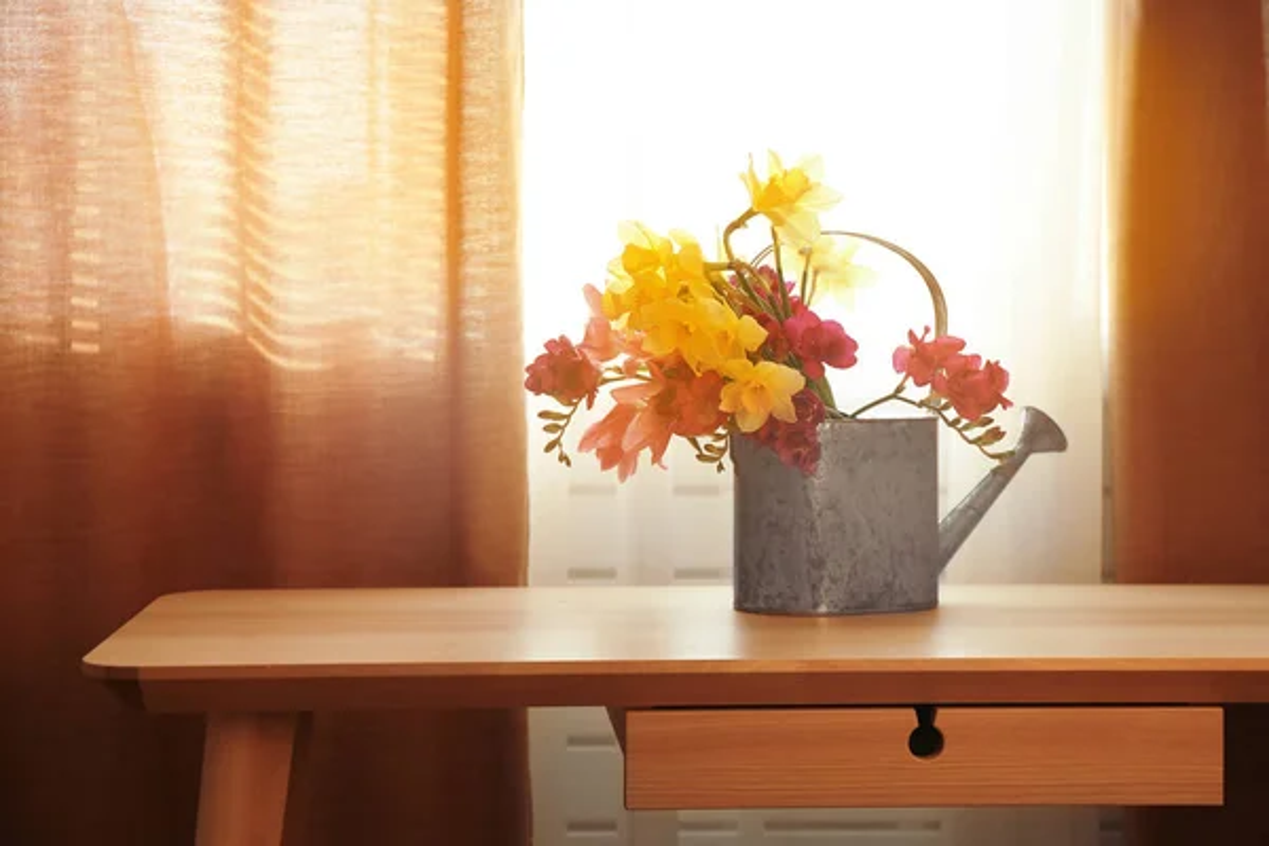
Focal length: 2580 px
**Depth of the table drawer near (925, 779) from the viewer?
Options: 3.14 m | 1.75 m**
1.75 m

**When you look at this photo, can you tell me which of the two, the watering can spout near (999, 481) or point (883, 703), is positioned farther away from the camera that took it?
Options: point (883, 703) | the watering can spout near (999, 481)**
the watering can spout near (999, 481)

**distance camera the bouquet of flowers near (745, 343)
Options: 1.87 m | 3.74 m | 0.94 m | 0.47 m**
1.87 m

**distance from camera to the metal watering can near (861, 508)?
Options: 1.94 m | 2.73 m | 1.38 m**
1.94 m

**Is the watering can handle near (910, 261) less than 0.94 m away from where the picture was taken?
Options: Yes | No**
No

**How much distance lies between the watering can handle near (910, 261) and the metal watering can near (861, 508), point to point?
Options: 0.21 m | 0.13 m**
0.21 m

